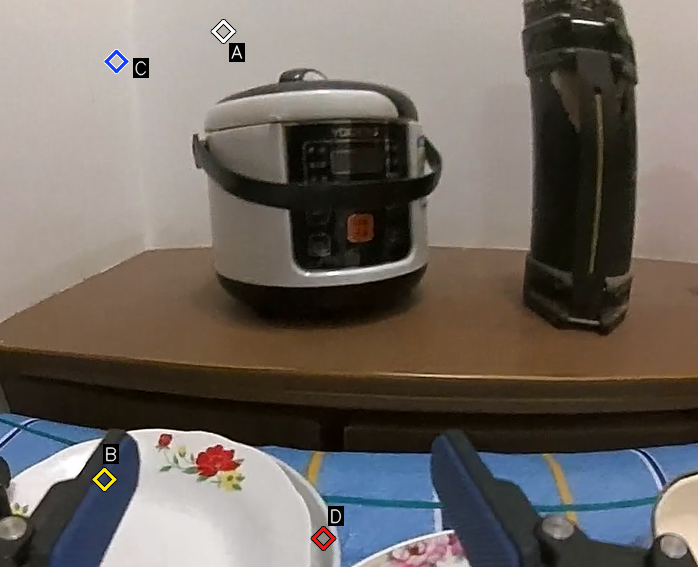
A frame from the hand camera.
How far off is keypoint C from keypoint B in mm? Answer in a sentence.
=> The distance separating keypoint B and keypoint C is roughly 704 mm.
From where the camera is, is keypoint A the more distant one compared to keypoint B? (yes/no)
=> yes
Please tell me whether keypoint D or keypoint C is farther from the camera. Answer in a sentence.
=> Of keypoint D and keypoint C, the more distant from the viewpoint is keypoint C.
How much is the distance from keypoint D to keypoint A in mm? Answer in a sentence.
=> Going straight from keypoint D to keypoint A covers 689 mm.
